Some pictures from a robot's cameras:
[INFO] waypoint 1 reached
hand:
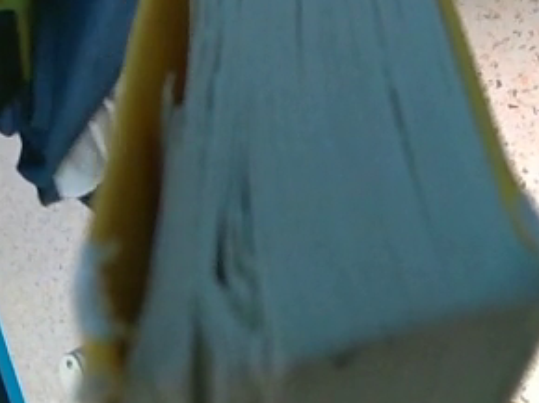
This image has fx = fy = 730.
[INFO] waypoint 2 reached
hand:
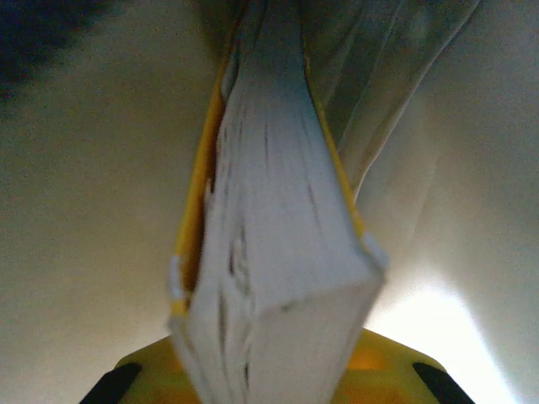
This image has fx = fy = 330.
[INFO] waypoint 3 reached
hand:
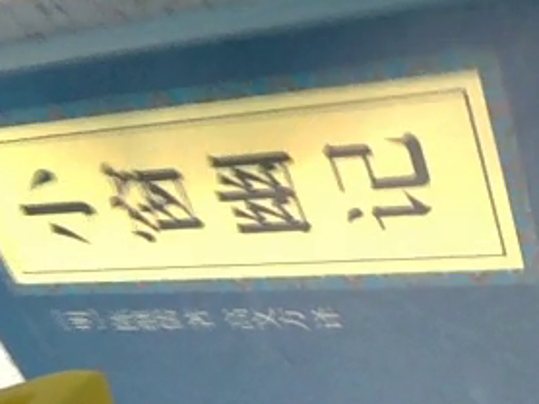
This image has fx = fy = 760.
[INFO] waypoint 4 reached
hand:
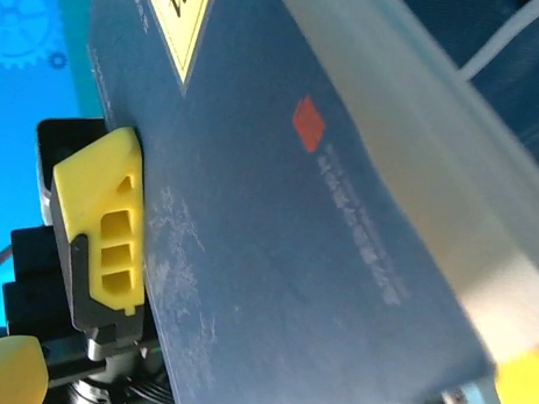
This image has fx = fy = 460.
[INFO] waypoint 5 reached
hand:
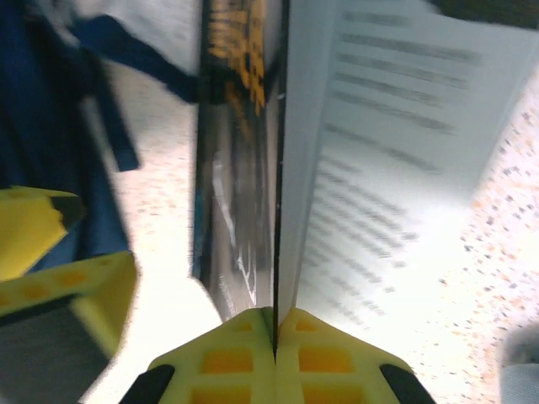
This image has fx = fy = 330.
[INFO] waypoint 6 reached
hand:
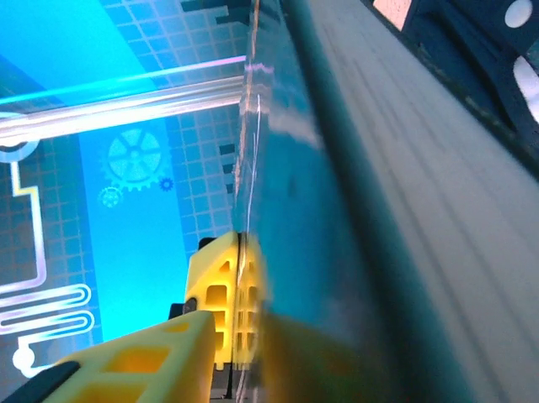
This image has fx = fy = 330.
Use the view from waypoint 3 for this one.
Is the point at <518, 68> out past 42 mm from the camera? yes
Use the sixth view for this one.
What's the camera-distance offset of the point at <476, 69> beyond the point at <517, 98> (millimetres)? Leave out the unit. 31
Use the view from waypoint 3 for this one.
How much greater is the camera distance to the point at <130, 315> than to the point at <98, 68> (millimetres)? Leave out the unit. 28
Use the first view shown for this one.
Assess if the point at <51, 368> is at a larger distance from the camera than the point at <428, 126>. yes
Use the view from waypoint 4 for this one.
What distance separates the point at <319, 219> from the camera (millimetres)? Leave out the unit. 71
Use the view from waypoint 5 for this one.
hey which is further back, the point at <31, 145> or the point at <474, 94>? point at <31, 145>
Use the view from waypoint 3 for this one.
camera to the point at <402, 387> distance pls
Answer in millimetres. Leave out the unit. 123
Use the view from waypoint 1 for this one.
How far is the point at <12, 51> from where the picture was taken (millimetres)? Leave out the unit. 281
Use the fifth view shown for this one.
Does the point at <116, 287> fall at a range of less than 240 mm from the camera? yes
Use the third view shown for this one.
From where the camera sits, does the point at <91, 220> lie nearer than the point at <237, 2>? no
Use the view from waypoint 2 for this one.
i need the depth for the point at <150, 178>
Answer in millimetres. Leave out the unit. 144
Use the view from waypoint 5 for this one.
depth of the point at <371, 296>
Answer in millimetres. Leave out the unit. 192
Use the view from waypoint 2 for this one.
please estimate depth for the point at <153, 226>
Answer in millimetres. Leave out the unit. 149
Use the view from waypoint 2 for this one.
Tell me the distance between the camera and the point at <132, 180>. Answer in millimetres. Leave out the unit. 144
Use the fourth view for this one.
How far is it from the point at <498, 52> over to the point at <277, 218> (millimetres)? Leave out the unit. 226
